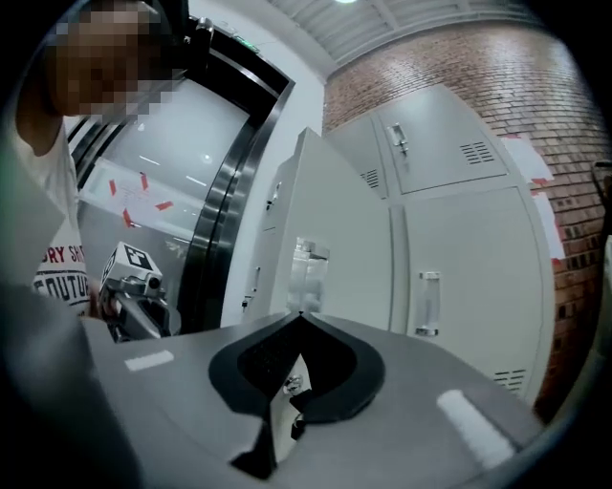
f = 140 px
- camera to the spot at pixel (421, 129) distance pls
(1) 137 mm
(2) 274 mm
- 2
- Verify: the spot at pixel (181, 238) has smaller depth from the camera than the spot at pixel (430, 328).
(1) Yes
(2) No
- 2
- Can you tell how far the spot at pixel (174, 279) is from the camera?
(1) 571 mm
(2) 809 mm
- 1
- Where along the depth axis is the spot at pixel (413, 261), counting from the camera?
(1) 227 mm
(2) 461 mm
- 1
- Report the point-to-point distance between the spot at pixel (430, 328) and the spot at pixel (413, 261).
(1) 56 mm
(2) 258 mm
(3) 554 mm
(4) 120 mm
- 4
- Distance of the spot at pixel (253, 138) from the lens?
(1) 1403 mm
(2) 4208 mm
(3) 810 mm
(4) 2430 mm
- 3
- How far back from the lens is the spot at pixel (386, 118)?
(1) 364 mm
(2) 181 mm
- 1
